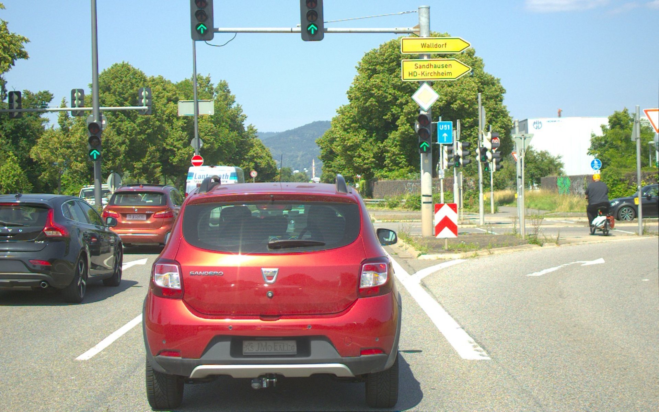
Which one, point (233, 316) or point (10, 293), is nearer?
point (233, 316)

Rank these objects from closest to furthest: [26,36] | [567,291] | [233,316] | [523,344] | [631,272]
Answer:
1. [233,316]
2. [523,344]
3. [567,291]
4. [631,272]
5. [26,36]

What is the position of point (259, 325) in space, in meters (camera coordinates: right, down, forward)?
(-0.42, 0.76, 7.29)

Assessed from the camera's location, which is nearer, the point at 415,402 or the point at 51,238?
the point at 415,402

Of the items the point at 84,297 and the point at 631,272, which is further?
the point at 631,272

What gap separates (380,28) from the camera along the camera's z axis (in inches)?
1332

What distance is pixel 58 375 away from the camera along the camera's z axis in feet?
30.9

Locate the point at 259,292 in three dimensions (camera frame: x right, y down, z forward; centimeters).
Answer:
(-42, 56, 727)

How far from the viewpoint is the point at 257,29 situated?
111 ft

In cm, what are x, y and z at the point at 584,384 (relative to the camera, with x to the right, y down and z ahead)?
(200, 141, 914)

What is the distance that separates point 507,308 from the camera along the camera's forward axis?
48.7 ft

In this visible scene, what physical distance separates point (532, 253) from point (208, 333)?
1955 centimetres

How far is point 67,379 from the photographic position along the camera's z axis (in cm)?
930

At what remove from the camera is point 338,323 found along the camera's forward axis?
7330 millimetres

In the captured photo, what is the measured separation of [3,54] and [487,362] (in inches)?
1863

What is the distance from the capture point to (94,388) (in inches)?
353

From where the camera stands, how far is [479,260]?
78.7 ft

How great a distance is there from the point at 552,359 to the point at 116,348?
405 cm

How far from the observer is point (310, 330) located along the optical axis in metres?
7.26

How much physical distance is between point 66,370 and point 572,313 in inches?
270

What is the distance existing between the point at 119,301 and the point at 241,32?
19.1m

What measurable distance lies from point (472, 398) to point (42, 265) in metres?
7.56

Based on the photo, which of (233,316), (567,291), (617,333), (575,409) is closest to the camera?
(233,316)
